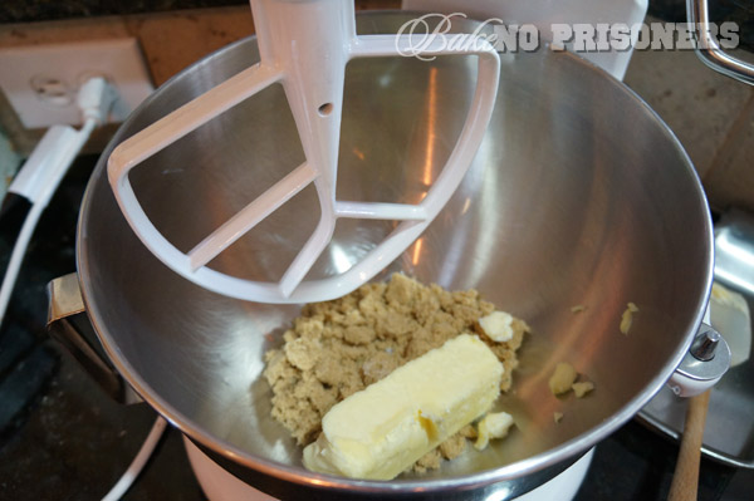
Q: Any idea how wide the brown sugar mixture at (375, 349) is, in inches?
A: Close to 6.0 inches.
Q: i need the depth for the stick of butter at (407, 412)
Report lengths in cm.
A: The depth is 45.8 centimetres.
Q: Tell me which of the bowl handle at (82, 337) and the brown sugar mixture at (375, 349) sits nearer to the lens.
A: The bowl handle sits closer.
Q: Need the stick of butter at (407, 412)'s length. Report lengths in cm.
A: About 10.9 centimetres, I think.
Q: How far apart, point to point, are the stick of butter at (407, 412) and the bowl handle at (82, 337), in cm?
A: 16.3 centimetres
